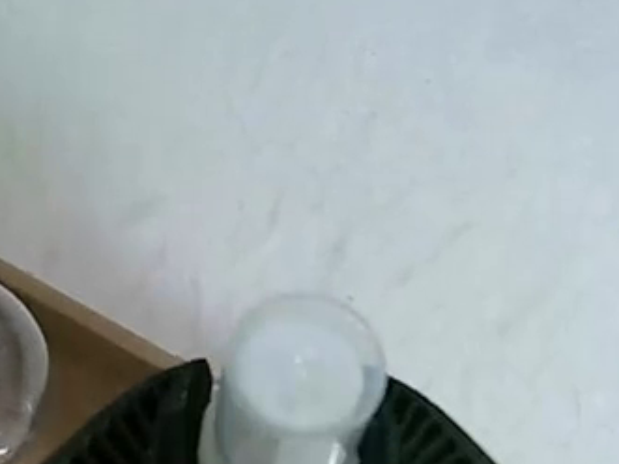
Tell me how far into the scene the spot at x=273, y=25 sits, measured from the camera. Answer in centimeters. 26.9 centimeters
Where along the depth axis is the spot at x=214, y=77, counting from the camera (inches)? 10.2 inches
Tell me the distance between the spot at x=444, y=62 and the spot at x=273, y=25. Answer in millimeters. 57 millimeters
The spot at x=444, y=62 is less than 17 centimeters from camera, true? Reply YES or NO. NO
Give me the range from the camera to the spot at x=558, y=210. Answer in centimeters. 27.5 centimeters
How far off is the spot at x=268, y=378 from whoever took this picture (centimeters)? 11.7 centimeters
